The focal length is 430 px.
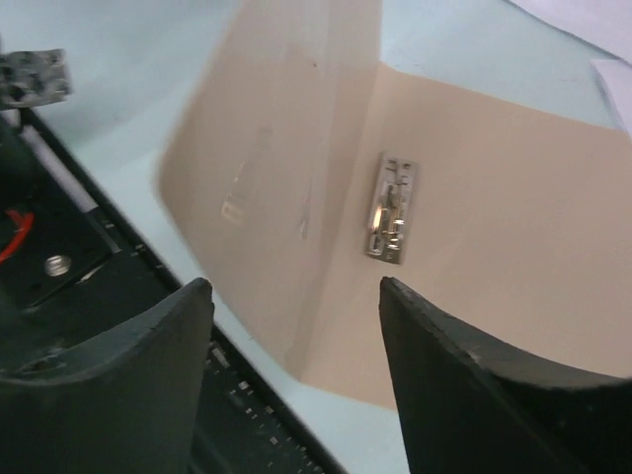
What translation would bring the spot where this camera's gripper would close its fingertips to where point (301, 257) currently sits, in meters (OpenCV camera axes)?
(-0.004, -0.002, 0.175)

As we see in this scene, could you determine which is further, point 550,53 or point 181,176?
point 550,53

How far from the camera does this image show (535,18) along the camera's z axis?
0.481 metres

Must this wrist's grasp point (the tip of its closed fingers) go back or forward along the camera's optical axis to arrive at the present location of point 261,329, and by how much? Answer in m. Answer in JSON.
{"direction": "forward", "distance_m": 0.148}

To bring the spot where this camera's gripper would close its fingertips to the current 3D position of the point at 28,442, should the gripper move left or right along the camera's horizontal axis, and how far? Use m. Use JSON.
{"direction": "left", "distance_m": 0.029}

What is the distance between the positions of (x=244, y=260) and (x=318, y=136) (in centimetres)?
13.1

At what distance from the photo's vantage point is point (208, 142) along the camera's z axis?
0.356m

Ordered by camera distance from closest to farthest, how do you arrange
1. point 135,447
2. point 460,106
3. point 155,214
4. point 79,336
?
point 135,447 → point 79,336 → point 155,214 → point 460,106

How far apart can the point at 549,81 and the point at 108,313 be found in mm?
462

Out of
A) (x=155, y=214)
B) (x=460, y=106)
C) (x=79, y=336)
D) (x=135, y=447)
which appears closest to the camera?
(x=135, y=447)

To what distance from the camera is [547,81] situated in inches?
17.32

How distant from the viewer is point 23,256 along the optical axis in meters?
0.290

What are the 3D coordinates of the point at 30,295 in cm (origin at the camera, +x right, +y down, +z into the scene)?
(-19.6, 4.0, 28.0)

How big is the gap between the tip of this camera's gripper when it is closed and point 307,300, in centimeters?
16.3

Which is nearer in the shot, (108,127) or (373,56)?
(108,127)

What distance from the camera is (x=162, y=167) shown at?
1.117ft

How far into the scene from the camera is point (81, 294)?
0.287m

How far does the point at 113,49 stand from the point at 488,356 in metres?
0.427

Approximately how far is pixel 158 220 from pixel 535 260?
30.1 centimetres

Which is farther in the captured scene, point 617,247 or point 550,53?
point 550,53

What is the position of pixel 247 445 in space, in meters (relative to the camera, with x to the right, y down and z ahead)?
(-0.044, 0.132, 0.265)

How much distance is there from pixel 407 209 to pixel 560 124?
0.192 meters

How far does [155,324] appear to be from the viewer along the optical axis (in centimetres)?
9.7

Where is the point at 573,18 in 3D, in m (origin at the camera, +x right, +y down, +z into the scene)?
(0.289, -0.247, 0.489)

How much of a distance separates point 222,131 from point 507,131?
262 millimetres

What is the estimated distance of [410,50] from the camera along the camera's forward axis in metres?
0.434

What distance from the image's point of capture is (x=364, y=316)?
0.311m
